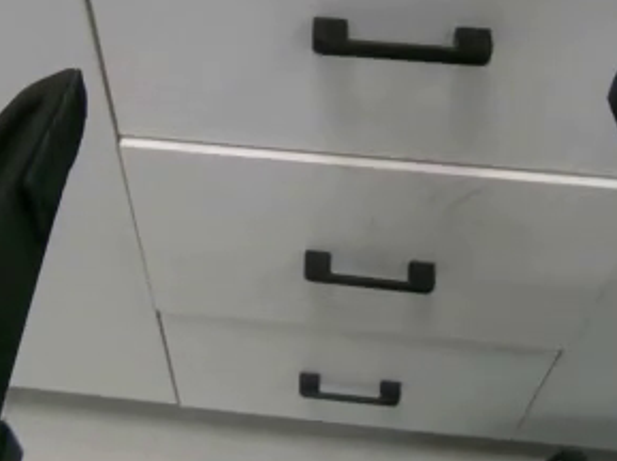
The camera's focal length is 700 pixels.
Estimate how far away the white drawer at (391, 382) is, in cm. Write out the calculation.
Physical size ≈ 36.0 cm
Opposite edges: (172, 361), (533, 396)
Size in pixels = sqrt((533 - 172)^2 + (396 - 361)^2) = 363 px
Depth = focal length * physical size / size in pixels = 700 * 36.0 / 363 = 69.4 cm
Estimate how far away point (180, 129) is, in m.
0.481
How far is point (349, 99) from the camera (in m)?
0.450
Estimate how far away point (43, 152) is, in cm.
10.7
